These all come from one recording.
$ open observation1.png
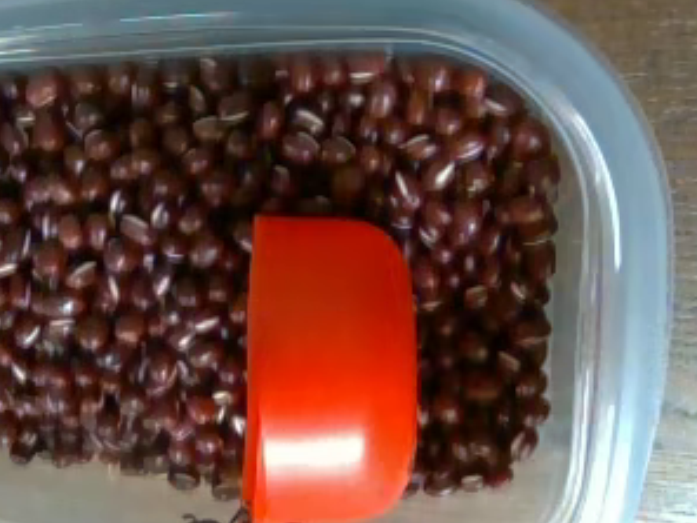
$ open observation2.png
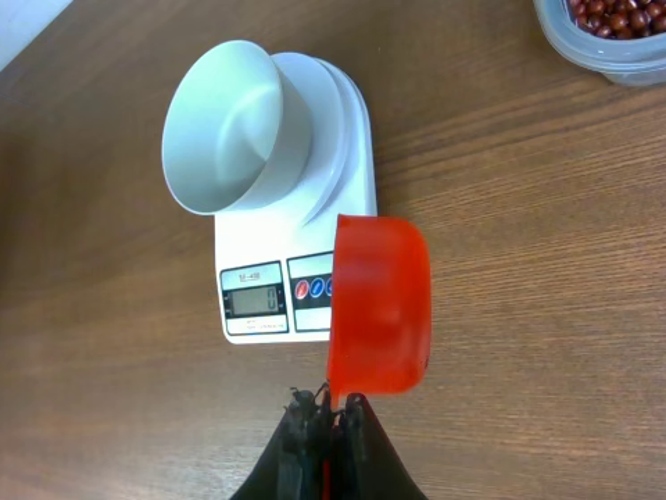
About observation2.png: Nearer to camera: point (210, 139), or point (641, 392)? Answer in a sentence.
Between point (641, 392) and point (210, 139), the nearer to the camera turns out to be point (641, 392).
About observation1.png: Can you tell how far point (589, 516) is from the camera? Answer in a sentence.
The camera sees point (589, 516) at a depth of 123 mm.
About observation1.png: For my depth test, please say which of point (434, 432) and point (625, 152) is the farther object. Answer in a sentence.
Comparing point (625, 152) and point (434, 432), the more distant object is point (434, 432).
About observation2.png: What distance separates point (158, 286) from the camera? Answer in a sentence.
Point (158, 286) sits 468 mm from the camera.
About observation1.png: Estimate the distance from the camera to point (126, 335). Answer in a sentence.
Seen from the camera, point (126, 335) lies at a depth of 152 mm.
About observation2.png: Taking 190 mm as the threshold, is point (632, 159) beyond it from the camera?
Yes
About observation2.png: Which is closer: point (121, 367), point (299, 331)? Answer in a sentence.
Between point (299, 331) and point (121, 367), the nearer to the camera turns out to be point (299, 331).
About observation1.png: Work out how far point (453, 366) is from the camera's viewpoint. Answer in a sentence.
The distance between the camera and point (453, 366) comes out to 154 mm.
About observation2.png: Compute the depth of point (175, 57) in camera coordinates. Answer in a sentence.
The distance from the camera to point (175, 57) is 494 mm.
